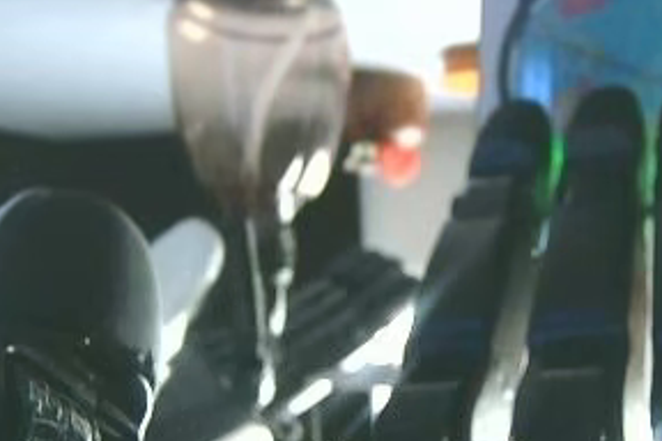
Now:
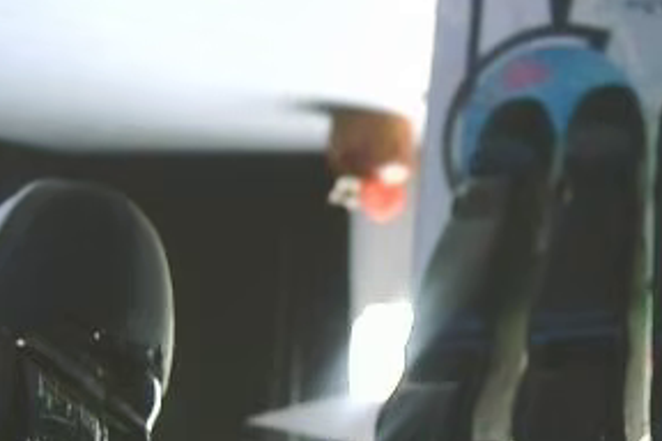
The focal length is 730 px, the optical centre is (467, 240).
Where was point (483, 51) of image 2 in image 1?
out of view
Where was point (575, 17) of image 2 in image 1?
out of view
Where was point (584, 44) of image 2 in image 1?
out of view
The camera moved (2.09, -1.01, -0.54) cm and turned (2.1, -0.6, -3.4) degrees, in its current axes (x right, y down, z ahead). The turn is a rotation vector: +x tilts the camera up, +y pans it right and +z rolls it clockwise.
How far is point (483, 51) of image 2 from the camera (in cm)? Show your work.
In image 1: out of view, so can't triangulate
Estimated depth ~ 21.3 cm
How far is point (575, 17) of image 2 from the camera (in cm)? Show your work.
In image 1: out of view, so can't triangulate
Estimated depth ~ 20.5 cm
